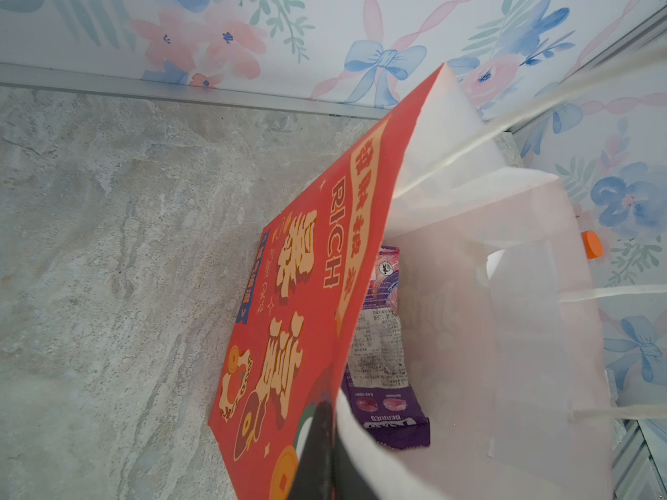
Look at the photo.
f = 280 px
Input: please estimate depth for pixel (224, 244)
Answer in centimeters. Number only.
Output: 33.2
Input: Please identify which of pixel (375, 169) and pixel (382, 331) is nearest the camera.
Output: pixel (375, 169)
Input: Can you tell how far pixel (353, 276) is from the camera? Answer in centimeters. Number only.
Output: 9.8
